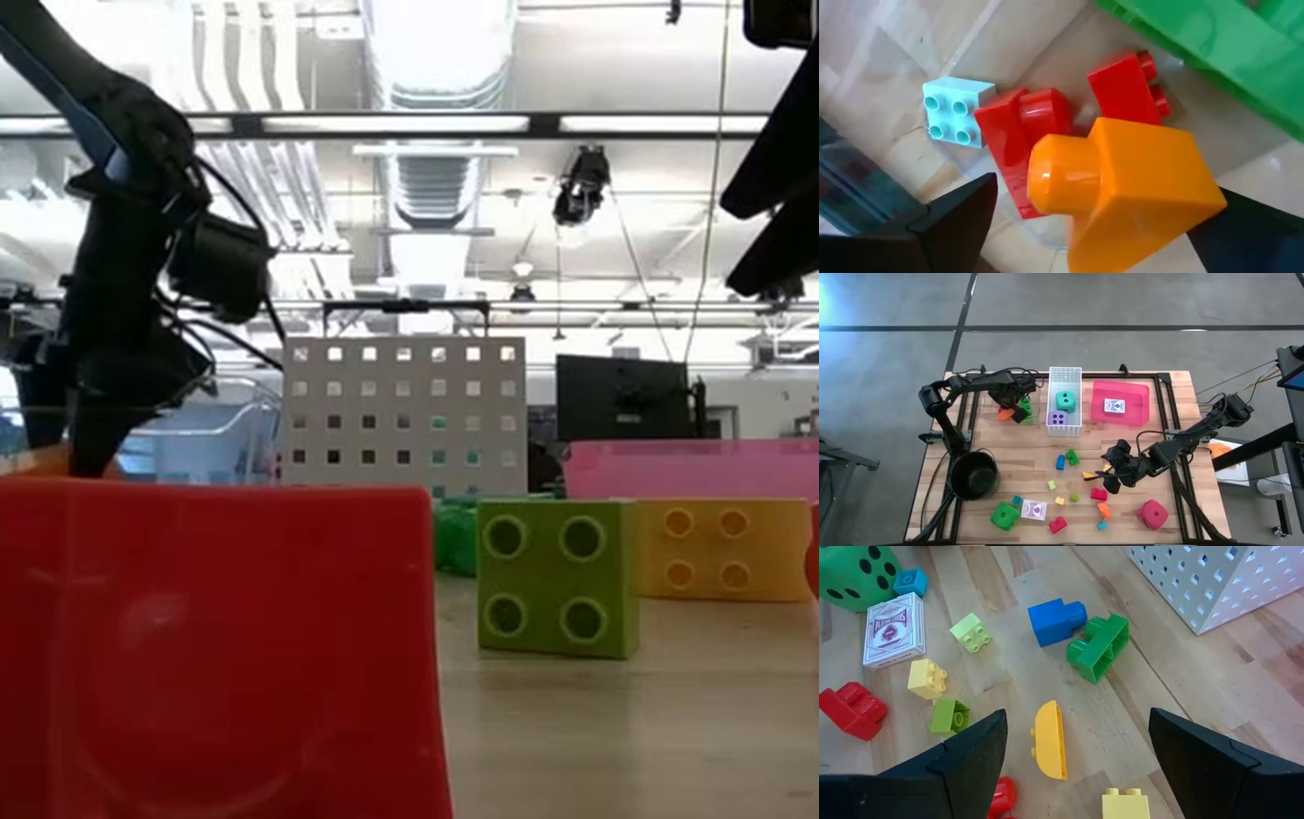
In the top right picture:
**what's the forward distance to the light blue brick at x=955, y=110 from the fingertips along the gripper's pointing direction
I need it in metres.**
0.025 m.

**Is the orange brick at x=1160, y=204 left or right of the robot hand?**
Right.

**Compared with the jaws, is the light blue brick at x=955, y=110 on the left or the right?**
Left.

